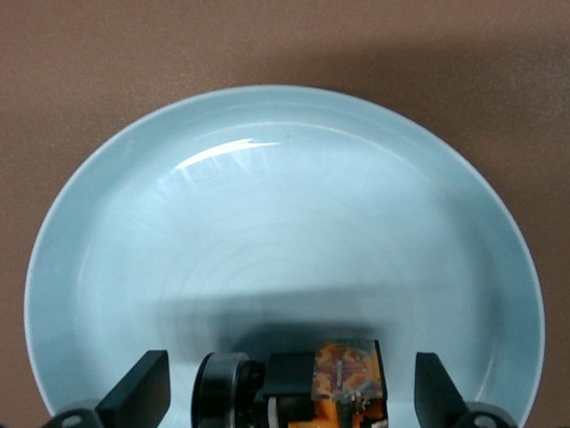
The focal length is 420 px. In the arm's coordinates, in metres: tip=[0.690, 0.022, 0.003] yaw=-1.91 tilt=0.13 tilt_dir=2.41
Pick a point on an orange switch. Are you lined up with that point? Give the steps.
Orange switch: pixel (329, 405)
Going straight down, the gripper lands at: (291, 375)
Gap right in the image ≈ 0.016 m
Gap up in the image ≈ 0.007 m (measured parallel to the ground, though from here the point appears below the landing spot)
Image right, in the arm's axes = (cos(yaw), sin(yaw)) = (cos(-1.91), sin(-1.91)) = (-0.333, -0.943)
Image up, in the arm's axes = (-sin(yaw), cos(yaw)) = (0.943, -0.333)
Move = gap right · image right + gap up · image up = 0.016 · (-0.333, -0.943) + 0.007 · (0.943, -0.333) = (0.001, -0.017) m
Goal = tip + move = (0.690, 0.022) + (0.001, -0.017) = (0.691, 0.005) m
Length of the move = √(0.001² + (-0.017)²) = 0.017 m
Lined up (within 0.02 m)? 0.017 < 0.02, so yes
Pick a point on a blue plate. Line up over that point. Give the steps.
Blue plate: pixel (282, 191)
Going straight down, the gripper lands at: (291, 375)
Gap right in the image ≈ 0.000 m
Gap up in the image ≈ 0.073 m
Image right, in the arm's axes = (cos(yaw), sin(yaw)) = (cos(-1.91), sin(-1.91)) = (-0.333, -0.943)
Image up, in the arm's axes = (-sin(yaw), cos(yaw)) = (0.943, -0.333)
Move = gap right · image right + gap up · image up = 0.000 · (-0.333, -0.943) + 0.073 · (0.943, -0.333) = (0.069, -0.024) m
Goal = tip + move = (0.690, 0.022) + (0.069, -0.024) = (0.759, -0.002) m
Length of the move = √(0.069² + (-0.024)²) = 0.073 m
Lined up to begin with (within 0.02 m)? 0.073 ≥ 0.02, so no
